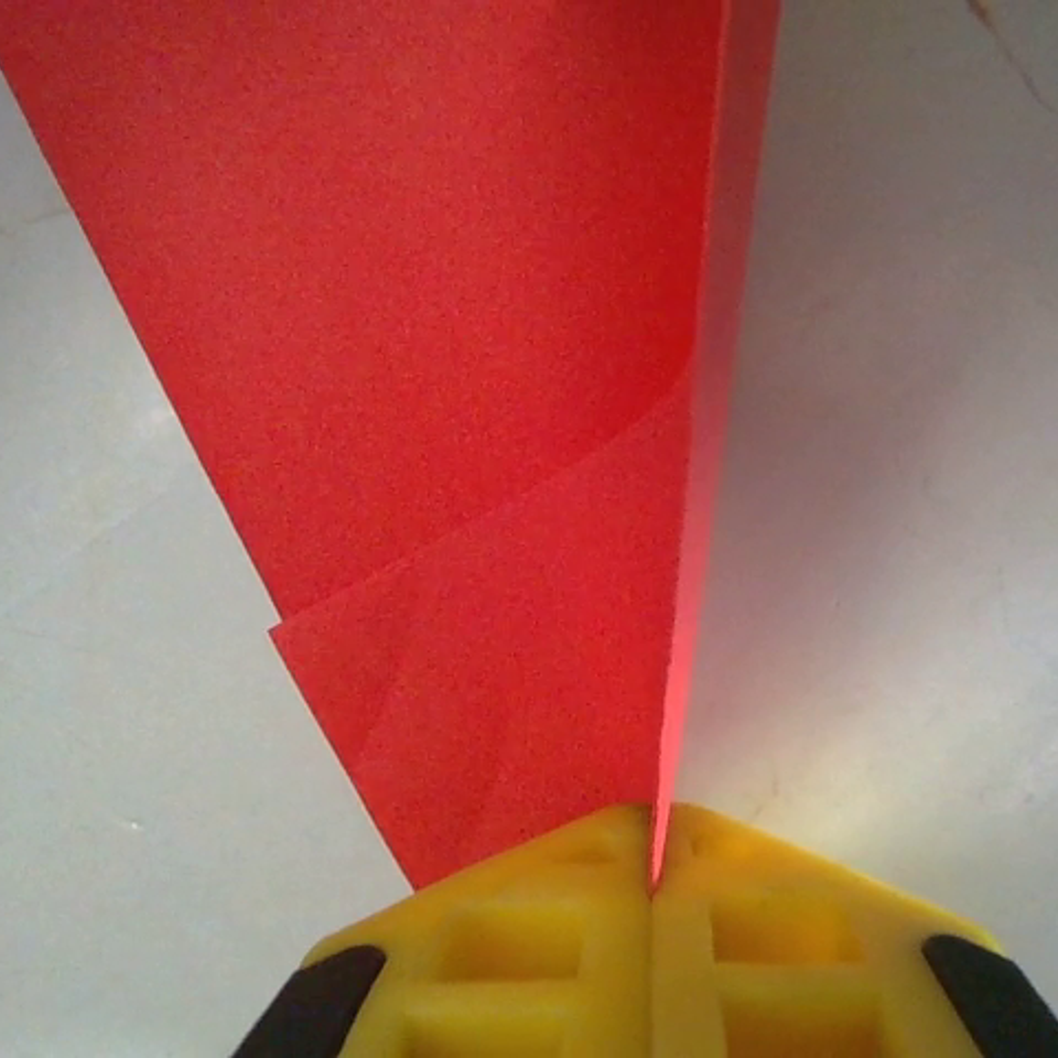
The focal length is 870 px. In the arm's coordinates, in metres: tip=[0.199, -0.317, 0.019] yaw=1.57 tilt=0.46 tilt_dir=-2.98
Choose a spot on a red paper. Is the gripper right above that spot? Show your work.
Red paper: pixel (415, 241)
Going straight down, the gripper lands at: (657, 837)
Gap right in the image ≈ -0.025 m
Gap up in the image ≈ 0.067 m
Image right, in the arm's axes = (cos(yaw), sin(yaw)) = (cos(1.57), sin(1.57)) = (0.001, 1.000)
Image up, in the arm's axes = (-sin(yaw), cos(yaw)) = (-1.000, 0.001)
Move = gap right × image right + gap up × image up = -0.025 × (0.001, 1.000) + 0.067 × (-1.000, 0.001) = (-0.067, -0.025) m
Target = tip + move = (0.199, -0.317) + (-0.067, -0.025) = (0.132, -0.342) m
Length of the move = √((-0.067)² + (-0.025)²) = 0.072 m
Lined up (within 0.02 m)? 0.072 ≥ 0.02, so no
